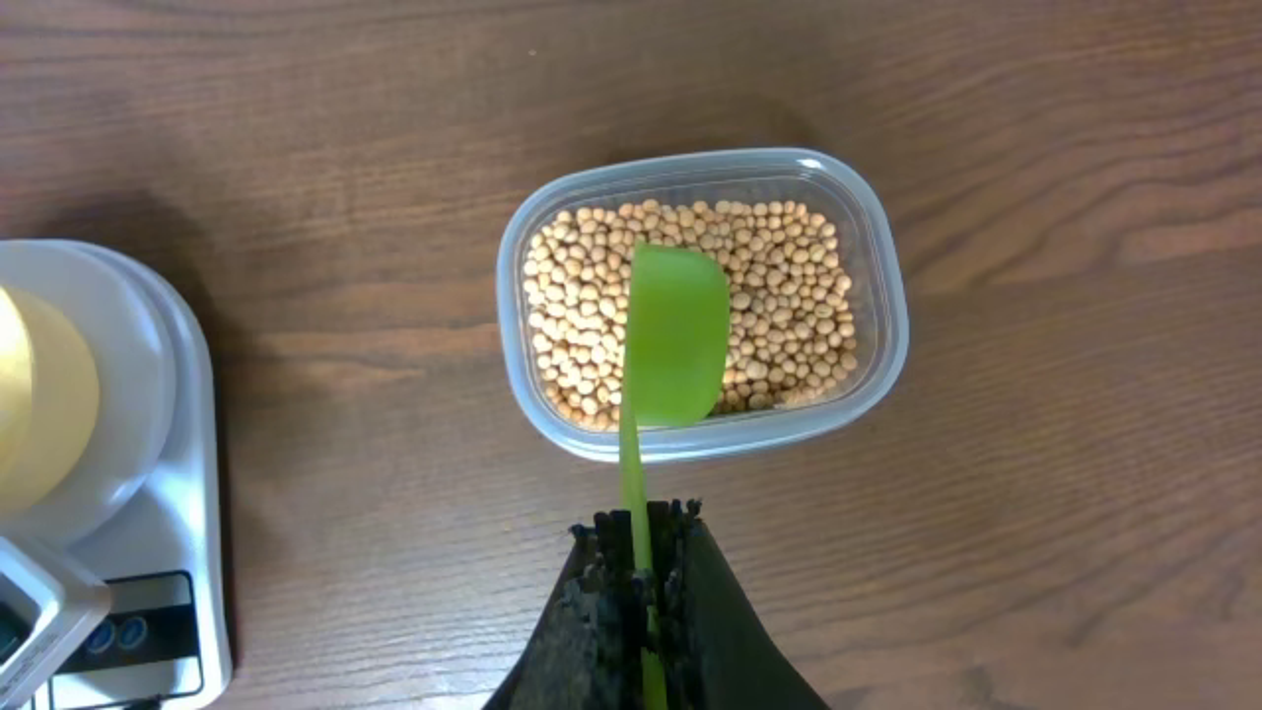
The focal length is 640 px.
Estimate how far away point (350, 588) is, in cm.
30.5
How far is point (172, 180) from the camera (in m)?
0.334
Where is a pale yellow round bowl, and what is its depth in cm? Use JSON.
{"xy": [50, 385], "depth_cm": 24.2}
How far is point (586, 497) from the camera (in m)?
0.314
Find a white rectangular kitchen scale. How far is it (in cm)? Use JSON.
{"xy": [150, 661], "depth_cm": 28.1}
